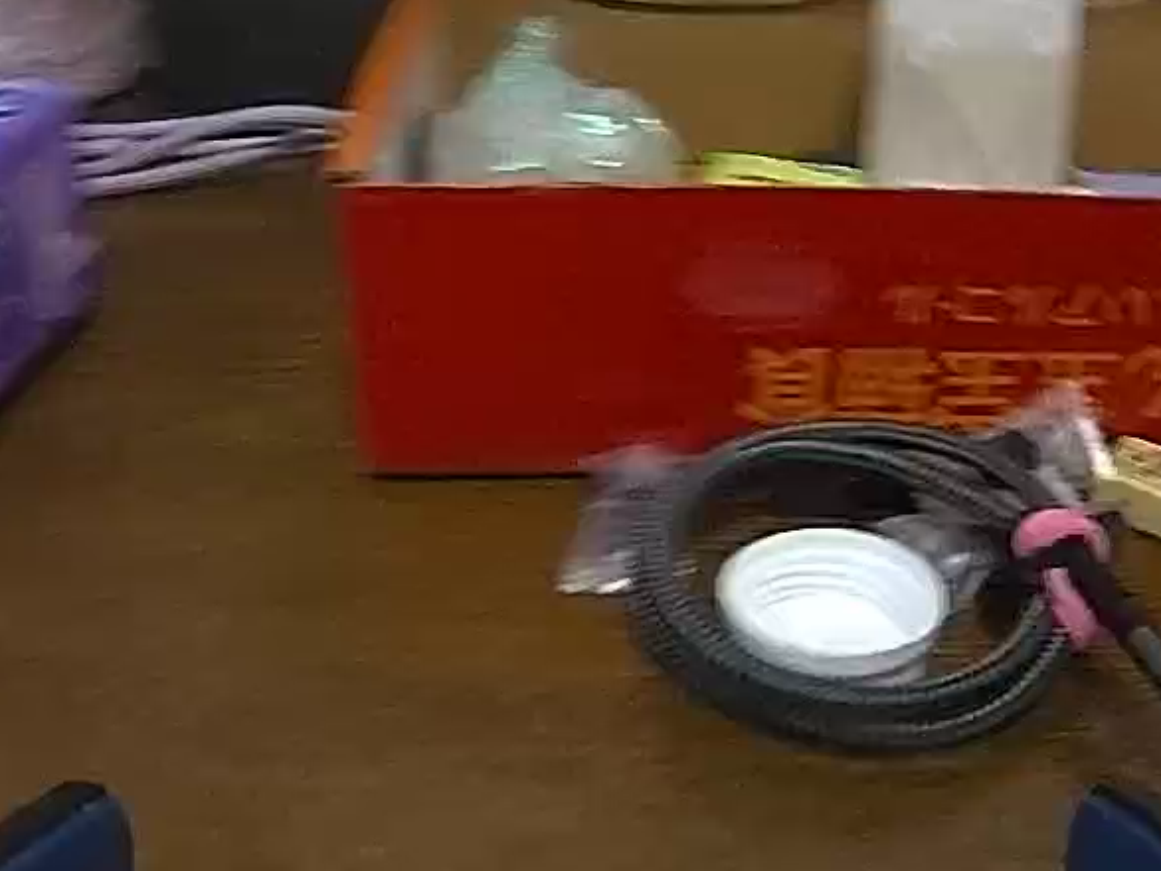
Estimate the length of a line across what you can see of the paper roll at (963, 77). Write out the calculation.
Real size: about 6.7 cm
Opposite edges: (869, 69), (1078, 87)
Apparent size = sqrt((1078 - 869)^2 + (87 - 69)^2) = 210 px
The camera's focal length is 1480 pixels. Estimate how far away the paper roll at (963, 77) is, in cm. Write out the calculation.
Depth = focal length * real size / apparent size = 1480 * 6.7 / 210 = 47.2 cm
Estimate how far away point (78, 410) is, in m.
0.362
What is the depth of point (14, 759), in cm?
24.7
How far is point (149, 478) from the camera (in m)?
0.332
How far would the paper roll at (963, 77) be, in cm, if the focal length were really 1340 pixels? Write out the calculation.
Depth = focal length * real size / apparent size = 1340 * 6.7 / 210 = 42.8 cm
